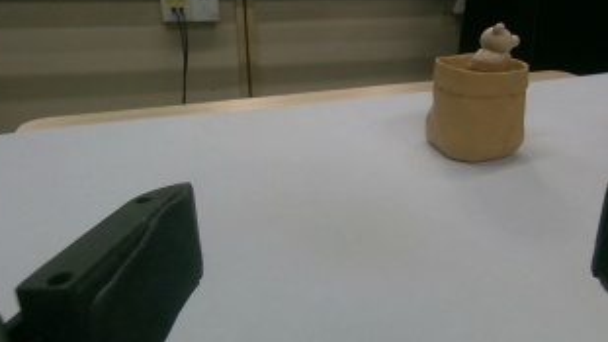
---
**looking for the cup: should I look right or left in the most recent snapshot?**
Right

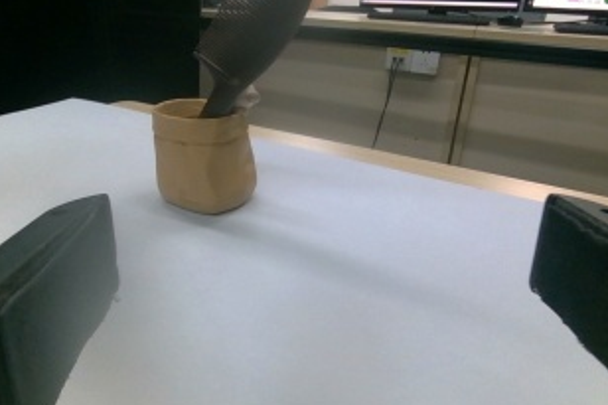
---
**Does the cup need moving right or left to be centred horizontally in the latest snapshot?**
Right

